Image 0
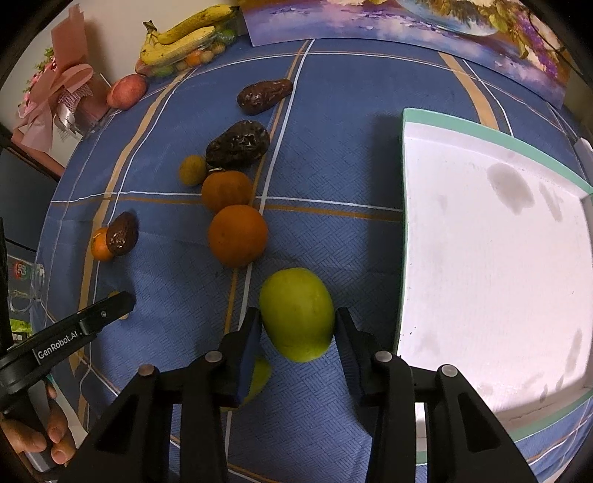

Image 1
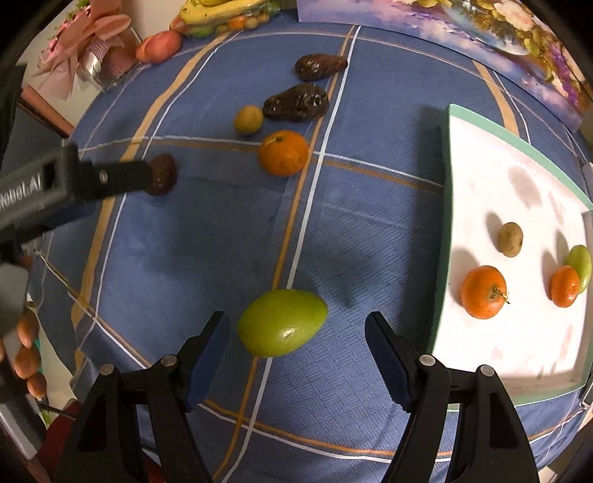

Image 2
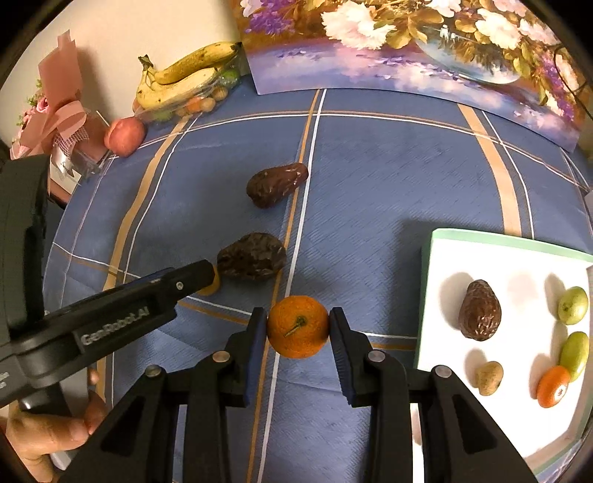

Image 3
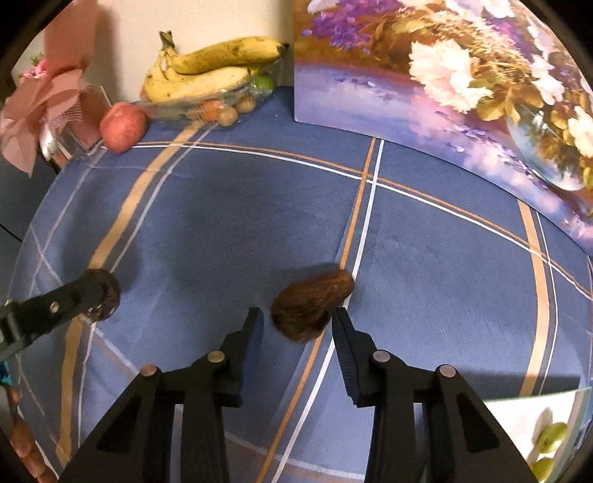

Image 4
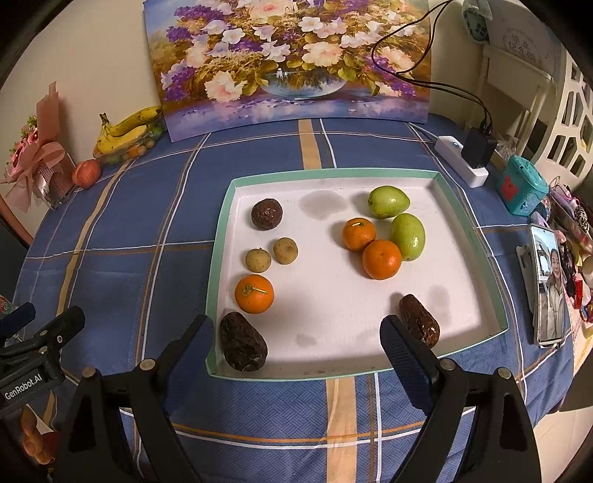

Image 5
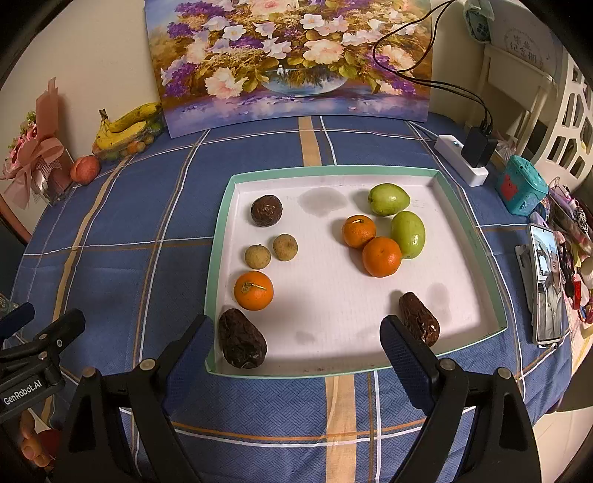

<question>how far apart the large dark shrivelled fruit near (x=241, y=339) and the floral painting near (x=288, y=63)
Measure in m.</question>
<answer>0.462 m</answer>
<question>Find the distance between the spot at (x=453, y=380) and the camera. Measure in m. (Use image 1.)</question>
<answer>0.060 m</answer>
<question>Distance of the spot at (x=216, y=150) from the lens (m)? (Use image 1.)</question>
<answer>0.183 m</answer>
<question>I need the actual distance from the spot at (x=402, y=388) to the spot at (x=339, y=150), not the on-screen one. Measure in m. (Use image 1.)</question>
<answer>0.165 m</answer>
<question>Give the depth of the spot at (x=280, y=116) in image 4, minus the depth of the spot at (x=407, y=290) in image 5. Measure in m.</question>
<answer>0.196 m</answer>
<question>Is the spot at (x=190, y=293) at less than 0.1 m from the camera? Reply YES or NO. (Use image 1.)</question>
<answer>NO</answer>
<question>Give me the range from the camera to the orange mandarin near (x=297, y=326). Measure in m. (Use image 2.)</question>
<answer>0.110 m</answer>
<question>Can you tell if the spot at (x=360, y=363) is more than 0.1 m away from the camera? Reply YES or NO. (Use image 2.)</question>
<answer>NO</answer>
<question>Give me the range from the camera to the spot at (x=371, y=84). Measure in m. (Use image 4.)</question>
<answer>0.350 m</answer>
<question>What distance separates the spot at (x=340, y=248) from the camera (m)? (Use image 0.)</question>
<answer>0.144 m</answer>
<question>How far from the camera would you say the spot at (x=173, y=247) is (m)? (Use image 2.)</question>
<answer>0.211 m</answer>
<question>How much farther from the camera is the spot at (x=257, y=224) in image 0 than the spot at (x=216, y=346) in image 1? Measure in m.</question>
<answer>0.041 m</answer>
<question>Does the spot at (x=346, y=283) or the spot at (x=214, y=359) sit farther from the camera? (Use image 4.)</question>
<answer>the spot at (x=346, y=283)</answer>
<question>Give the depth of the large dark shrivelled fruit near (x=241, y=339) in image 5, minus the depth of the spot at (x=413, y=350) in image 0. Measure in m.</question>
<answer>0.053 m</answer>
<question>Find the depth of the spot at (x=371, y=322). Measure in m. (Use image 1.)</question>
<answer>0.103 m</answer>
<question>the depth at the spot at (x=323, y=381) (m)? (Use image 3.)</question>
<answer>0.127 m</answer>
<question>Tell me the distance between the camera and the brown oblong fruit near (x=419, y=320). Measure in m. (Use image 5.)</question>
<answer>0.170 m</answer>
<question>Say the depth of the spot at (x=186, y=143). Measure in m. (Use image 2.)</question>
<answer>0.270 m</answer>
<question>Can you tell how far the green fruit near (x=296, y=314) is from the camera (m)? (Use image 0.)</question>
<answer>0.104 m</answer>
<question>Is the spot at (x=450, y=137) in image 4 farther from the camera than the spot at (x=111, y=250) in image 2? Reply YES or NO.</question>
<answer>YES</answer>
